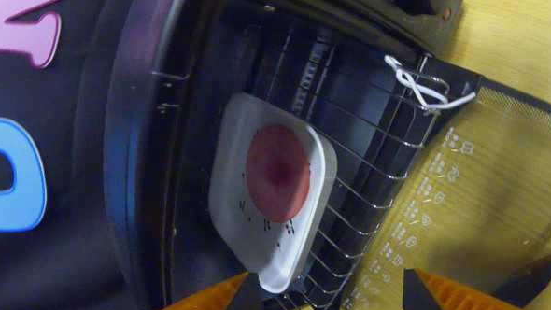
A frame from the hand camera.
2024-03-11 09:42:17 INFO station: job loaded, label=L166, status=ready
Q1. What's the depth to point column 272, row 271, in metres? A rough figure will do.
A1. roughly 0.21 metres

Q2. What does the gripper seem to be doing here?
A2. Reaching toward an open, oven-like appliance

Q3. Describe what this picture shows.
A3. A white dish with a round red item on it sits on a wire rack inside a dark, open appliance, with orange gripper fingertips at the bottom edge.

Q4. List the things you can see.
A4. White dish, round red item, wire rack, dark appliance, white tie, gripper fingers

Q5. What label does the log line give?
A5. The log line gives the label L166.

Q6. Which of the two, point column 280, row 127 or point column 259, row 7, is further from the camera?
A6. point column 280, row 127

Q7. What is the distance between the camera and the round red food at column 273, row 192, in metres? A rough figure will do.
A7. roughly 0.21 metres

